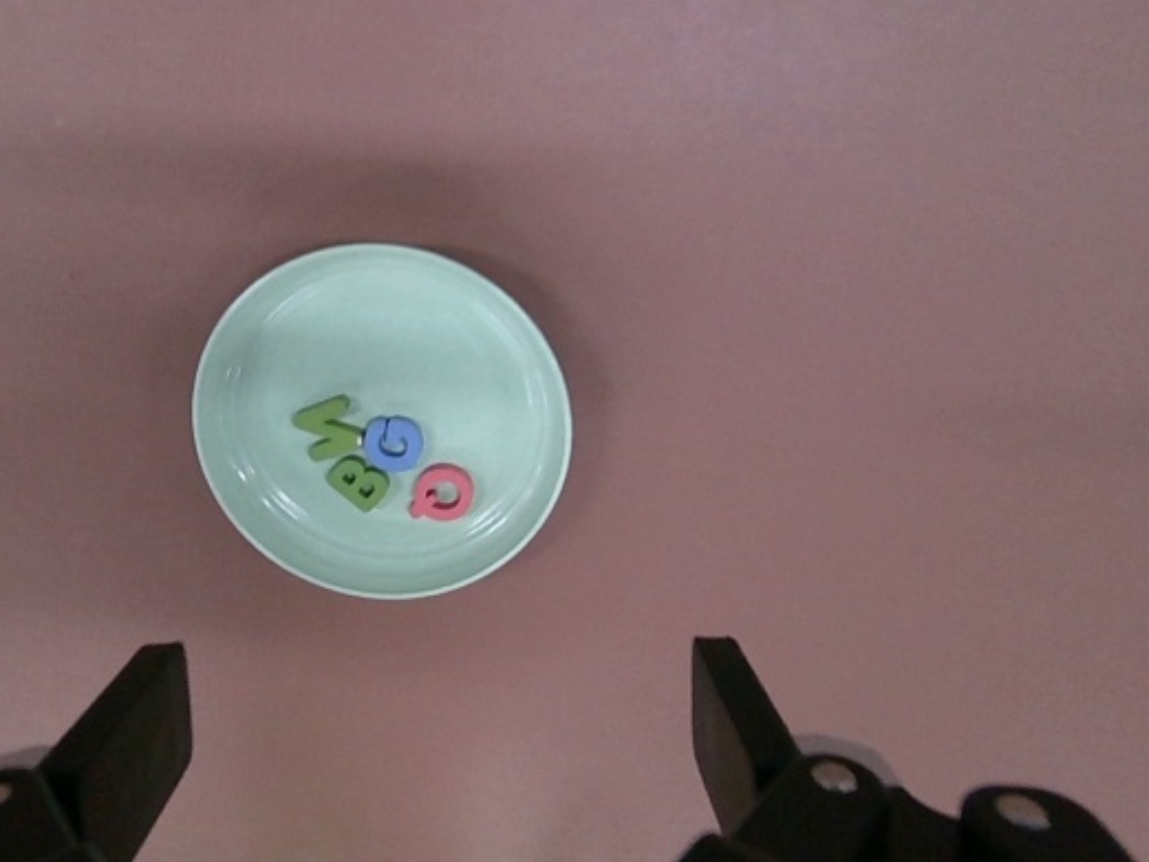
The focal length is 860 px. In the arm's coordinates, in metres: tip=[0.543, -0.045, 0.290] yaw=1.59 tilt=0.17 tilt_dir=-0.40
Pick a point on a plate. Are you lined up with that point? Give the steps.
Plate: at (362, 340)
Spot straight below the gripper: (508, 312)
Offset right in the picture ≈ -0.078 m
Offset up in the picture ≈ -0.019 m
Picture right, in the arm's axes = (cos(yaw), sin(yaw)) = (cos(1.59), sin(1.59)) = (-0.019, 1.000)
Picture up, in the arm's axes = (-sin(yaw), cos(yaw)) = (-1.000, -0.019)
Move = offset right × picture right + offset up × picture up = -0.078 × (-0.019, 1.000) + (-0.019) × (-1.000, -0.019) = (0.020, -0.078) m
Target = tip + move = (0.543, -0.045) + (0.020, -0.078) = (0.563, -0.123) m
Length of the move = √(0.020² + (-0.078)²) = 0.081 m
Lined up (within 0.02 m)? 0.081 ≥ 0.02, so no
